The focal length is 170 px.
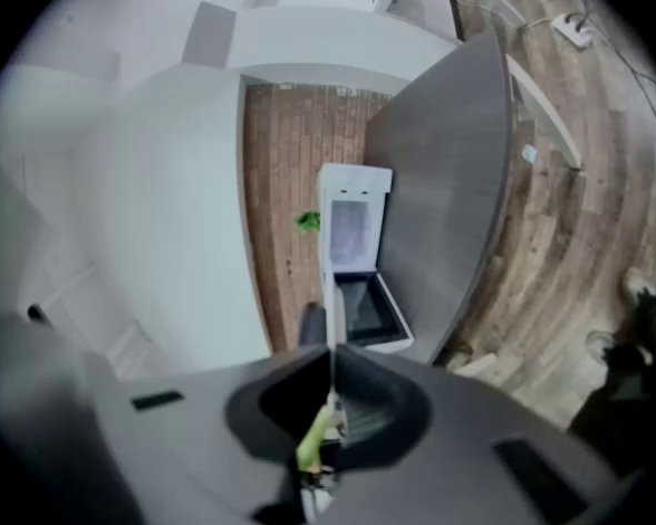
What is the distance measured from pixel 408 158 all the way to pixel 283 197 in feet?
2.22

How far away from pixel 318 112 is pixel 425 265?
2.979ft

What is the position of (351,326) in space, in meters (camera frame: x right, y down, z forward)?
(0.072, 0.194, 0.485)

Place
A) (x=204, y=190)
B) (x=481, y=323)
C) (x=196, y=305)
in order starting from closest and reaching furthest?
(x=204, y=190) → (x=481, y=323) → (x=196, y=305)

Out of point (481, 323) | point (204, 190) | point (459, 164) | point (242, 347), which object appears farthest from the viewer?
point (242, 347)

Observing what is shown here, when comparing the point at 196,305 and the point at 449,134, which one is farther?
the point at 196,305

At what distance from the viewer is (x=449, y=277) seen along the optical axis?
321 mm

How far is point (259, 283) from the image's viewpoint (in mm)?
1111

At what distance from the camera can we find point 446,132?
0.894 ft

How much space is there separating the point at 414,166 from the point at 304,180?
24.26 inches

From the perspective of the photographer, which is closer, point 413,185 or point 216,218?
point 413,185

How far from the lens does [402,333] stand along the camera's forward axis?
17.65 inches

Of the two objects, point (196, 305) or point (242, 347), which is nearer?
point (196, 305)

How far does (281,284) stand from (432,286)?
0.96 metres

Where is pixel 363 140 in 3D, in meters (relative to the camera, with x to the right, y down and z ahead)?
(0.188, -0.668, 0.791)

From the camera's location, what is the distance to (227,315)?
105.2cm

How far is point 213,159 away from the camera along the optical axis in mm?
654

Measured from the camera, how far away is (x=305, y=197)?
906 mm

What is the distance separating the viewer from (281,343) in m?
1.39

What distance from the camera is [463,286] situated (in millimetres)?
280

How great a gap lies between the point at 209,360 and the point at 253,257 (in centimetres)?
118.9

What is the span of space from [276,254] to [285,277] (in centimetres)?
17.6

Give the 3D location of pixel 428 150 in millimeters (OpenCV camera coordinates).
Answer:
(257, -289, 345)
